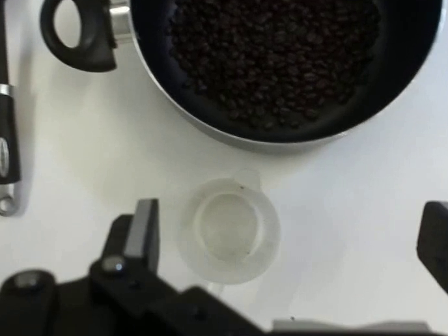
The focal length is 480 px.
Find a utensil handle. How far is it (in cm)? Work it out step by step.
Pixel: (4, 155)
Edge pixels: (1, 84), (6, 216)
Apparent size = √((6 − 1)² + (216 − 84)²) = 132 px
True size ≈ 13.1 cm
Depth = focal length × true size ÷ apparent size = 480 × 13.1 ÷ 132 = 47.6 cm
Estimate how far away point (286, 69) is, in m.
0.467
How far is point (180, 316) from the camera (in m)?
0.091
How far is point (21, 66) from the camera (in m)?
0.507
